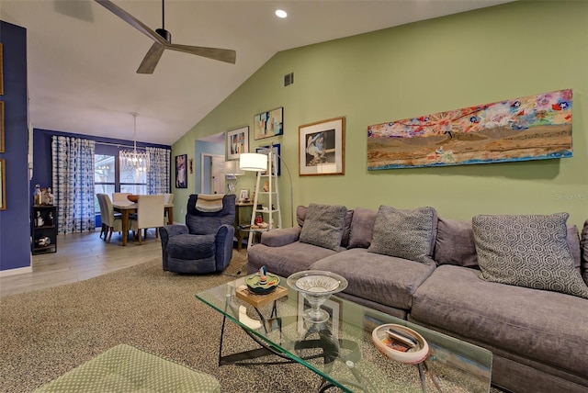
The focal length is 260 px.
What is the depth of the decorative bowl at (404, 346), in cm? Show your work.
Opposite edges: (371, 334), (429, 353)
Actual span ≈ 25.9 cm
Apparent span = √((429 - 371)² + (353 - 334)²) = 61 px
Distance from the camera = focal length · actual span / apparent span = 260 · 25.9 / 61 = 110.4 cm
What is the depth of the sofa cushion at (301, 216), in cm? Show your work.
Opposite edges: (305, 205), (299, 226)
Actual span ≈ 27.2 cm
Apparent span = √((305 - 299)² + (226 - 205)²) = 22 px
Distance from the camera = focal length · actual span / apparent span = 260 · 27.2 / 22 = 321.5 cm
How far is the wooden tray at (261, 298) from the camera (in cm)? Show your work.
Opposite edges: (235, 295), (287, 294)
Actual span ≈ 31.6 cm
Apparent span = √((287 - 235)² + (295 - 294)²) = 52 px
Distance from the camera = focal length · actual span / apparent span = 260 · 31.6 / 52 = 158.0 cm
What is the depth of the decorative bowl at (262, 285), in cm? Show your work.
Opposite edges: (245, 284), (280, 282)
Actual span ≈ 21.4 cm
Apparent span = √((280 - 245)² + (284 - 282)²) = 35 px
Distance from the camera = focal length · actual span / apparent span = 260 · 21.4 / 35 = 159.0 cm
